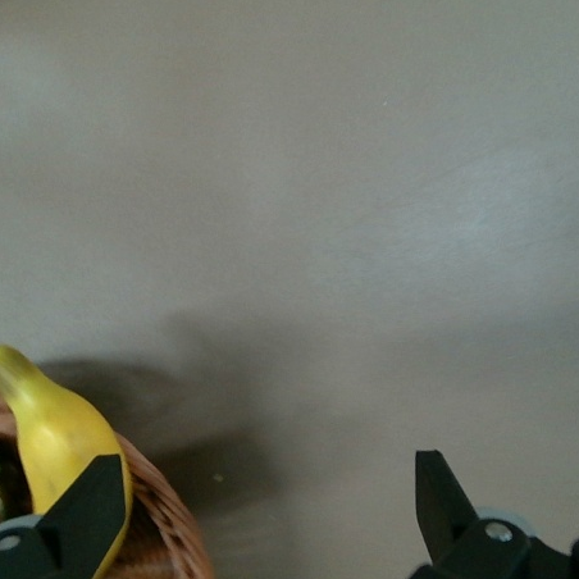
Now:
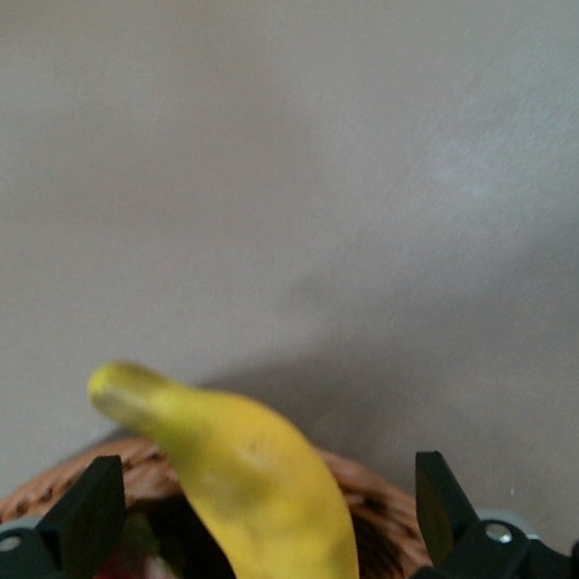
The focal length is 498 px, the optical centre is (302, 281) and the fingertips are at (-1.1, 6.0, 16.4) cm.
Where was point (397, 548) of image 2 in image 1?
[158, 529]
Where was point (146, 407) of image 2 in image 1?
[13, 384]
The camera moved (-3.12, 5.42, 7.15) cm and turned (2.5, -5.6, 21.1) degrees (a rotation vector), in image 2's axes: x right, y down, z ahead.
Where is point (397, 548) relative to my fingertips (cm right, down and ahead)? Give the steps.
In image 1: (158, 529)
Lens distortion: small
Corrected for the turn = (158, 529) rotated by (-2.5, 5.6, -21.1) degrees = (308, 580)
Disparity in x = 308 − 397 = -89 px
Pixels from centre = 308 − 302 = 6 px
Depth = (focal length × move right − pixels from centre × move ahead) ÷ disparity = (498 × (-3.12) − 6 × 7.15) ÷ (-89) = (-1553.76 − 42.9) ÷ (-89) = -1596.66 ÷ (-89) = 17.9 cm
Right of the camera = (x − centre x) × depth ÷ focal length = (397 − 302) × 17.9 ÷ 498 = 3.4 cm
Down from the camera = (y − centre y) × depth ÷ focal length = (548 − 281) × 17.9 ÷ 498 = 9.6 cm
Offset = (right, down, depth) − fingertips = (3.4, 9.6, 17.9) − (-1.1, 6.0, 16.4) = (4.5, 3.6, 1.5) cm
Between the fingers? no
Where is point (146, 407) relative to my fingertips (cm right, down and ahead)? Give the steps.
In image 1: (13, 384)
Lens distortion: small
Corrected for the turn = (13, 384) rotated by (-2.5, 5.6, -21.1) degrees = (128, 487)
Disparity in y = 487 − 407 = 80 px
Pixels from centre = 487 − 281 = 206 px
Depth = (focal length × move down − pixels from centre × move ahead) ÷ disparity = (498 × 5.42 − 206 × 7.15) ÷ 80 = (2699.16 − 1472.9) ÷ 80 = 1226.26 ÷ 80 = 15.3 cm
Right of the camera = (x − centre x) × depth ÷ focal length = (146 − 302) × 15.3 ÷ 498 = -4.8 cm
Down from the camera = (y − centre y) × depth ÷ focal length = (407 − 281) × 15.3 ÷ 498 = 3.9 cm
Offset = (right, down, depth) − fingertips = (-4.8, 3.9, 15.3) − (-1.1, 6.0, 16.4) = (-3.7, -2.1, -1.1) cm
Between the fingers? no
